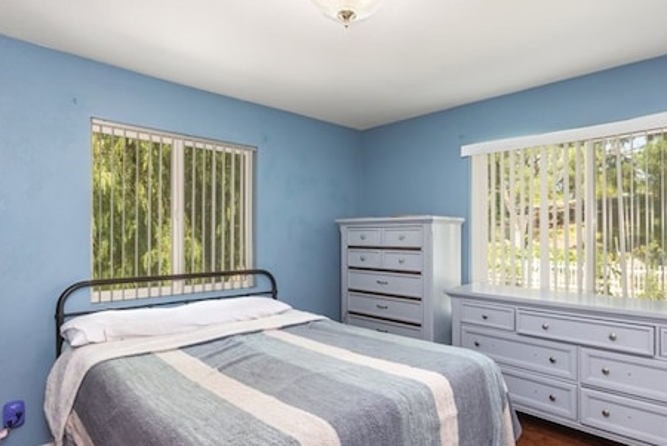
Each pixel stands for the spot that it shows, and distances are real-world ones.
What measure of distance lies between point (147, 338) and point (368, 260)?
1966mm

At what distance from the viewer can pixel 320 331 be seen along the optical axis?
2.79 metres

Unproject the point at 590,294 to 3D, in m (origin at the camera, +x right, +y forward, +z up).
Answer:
(1.88, 2.94, -0.52)

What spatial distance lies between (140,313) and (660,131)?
3558 millimetres

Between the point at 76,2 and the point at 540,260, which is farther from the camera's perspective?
the point at 540,260

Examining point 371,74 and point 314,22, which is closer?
point 314,22

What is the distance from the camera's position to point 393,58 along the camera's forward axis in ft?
9.31

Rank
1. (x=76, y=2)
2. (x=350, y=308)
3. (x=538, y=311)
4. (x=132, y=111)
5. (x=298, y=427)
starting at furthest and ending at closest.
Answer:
1. (x=350, y=308)
2. (x=132, y=111)
3. (x=538, y=311)
4. (x=76, y=2)
5. (x=298, y=427)

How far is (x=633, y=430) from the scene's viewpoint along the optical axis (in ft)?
7.38

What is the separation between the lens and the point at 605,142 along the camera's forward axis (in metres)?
2.94

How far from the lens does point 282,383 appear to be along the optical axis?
1884 millimetres

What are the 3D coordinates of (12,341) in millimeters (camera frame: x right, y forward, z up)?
(-1873, 2697, -705)

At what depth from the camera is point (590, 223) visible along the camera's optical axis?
9.83 feet

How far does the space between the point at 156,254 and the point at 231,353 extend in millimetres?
1301

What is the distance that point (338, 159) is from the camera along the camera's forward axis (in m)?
4.56

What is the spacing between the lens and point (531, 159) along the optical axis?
3.34m

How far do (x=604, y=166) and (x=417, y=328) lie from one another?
190cm

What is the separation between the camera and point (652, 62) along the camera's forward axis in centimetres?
267

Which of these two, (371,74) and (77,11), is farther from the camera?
(371,74)

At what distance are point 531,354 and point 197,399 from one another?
2.12 metres

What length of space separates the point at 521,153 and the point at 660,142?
97 cm

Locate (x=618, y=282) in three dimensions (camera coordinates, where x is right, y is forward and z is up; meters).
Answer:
(2.03, 2.85, -0.42)

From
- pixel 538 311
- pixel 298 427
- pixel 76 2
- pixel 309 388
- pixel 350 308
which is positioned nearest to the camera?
pixel 298 427
